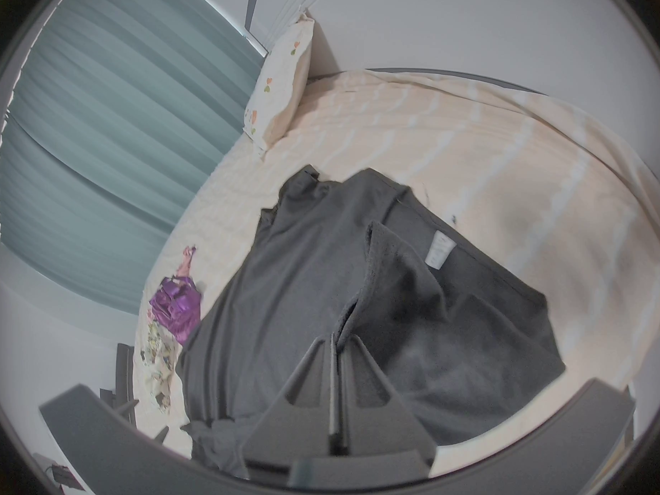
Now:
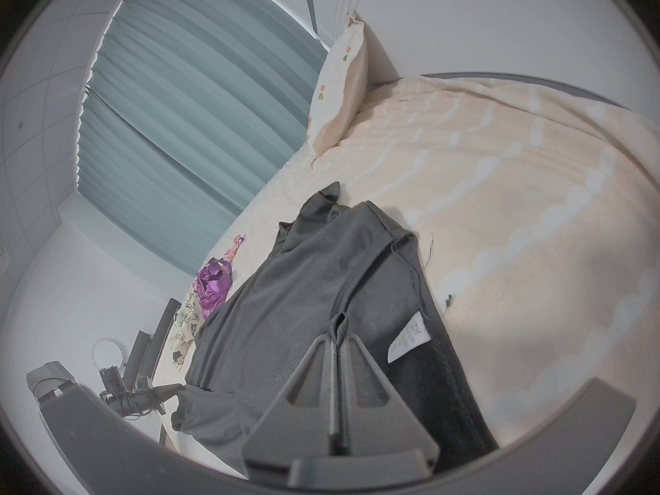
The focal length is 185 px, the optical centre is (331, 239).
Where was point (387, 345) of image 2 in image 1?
[425, 258]
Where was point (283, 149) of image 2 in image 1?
[212, 155]
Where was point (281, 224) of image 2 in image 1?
[263, 211]
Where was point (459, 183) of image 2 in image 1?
[428, 150]
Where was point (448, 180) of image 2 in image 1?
[419, 148]
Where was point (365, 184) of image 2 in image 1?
[340, 162]
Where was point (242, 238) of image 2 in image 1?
[194, 248]
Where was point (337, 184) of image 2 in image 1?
[309, 166]
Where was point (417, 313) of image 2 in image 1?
[438, 231]
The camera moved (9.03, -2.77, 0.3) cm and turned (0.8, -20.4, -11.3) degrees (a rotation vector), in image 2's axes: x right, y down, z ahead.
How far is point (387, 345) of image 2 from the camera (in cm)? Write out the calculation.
In image 1: (425, 258)
Lens distortion: too large to triangulate
Depth by eye ~ 11.0 cm
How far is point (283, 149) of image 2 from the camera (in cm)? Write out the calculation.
In image 1: (212, 155)
Lens distortion: too large to triangulate
Depth by eye ~ 142.7 cm
